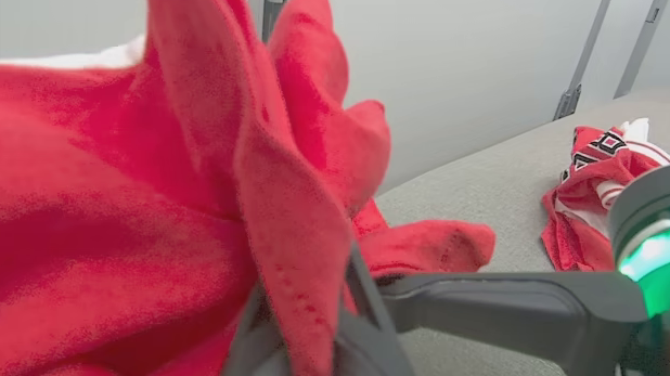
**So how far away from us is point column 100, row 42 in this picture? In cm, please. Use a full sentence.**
Point column 100, row 42 is at a depth of 55.5 centimetres.

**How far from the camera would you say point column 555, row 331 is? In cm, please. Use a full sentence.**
Point column 555, row 331 lies at roughly 12.3 centimetres from the camera.

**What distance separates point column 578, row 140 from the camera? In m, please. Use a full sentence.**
Relative to the camera, point column 578, row 140 sits at a depth of 0.568 metres.

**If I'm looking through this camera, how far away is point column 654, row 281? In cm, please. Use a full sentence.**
In this image, the depth of point column 654, row 281 is roughly 13.4 centimetres.

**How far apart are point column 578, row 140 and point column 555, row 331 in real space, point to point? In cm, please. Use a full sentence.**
Point column 578, row 140 and point column 555, row 331 sit about 49.8 centimetres from each other.

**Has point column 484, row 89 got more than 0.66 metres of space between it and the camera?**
Yep

